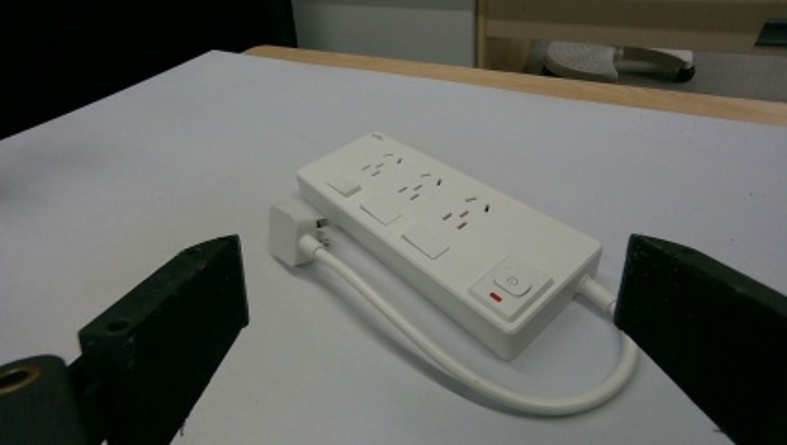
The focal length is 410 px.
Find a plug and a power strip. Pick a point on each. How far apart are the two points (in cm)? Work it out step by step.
Plug: pixel (296, 221), depth ≈ 25.4 cm
Power strip: pixel (490, 256), depth ≈ 23.1 cm
Gap across the image ≈ 11.9 cm
Depth gap = 25.4 - 23.1 = 2.3 cm
Distance = √(gap across the image² + depth gap²) = √(11.9² + 2.3²) = 12.1 cm
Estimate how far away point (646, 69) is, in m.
1.78
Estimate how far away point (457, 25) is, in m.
1.44
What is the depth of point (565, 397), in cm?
19.2
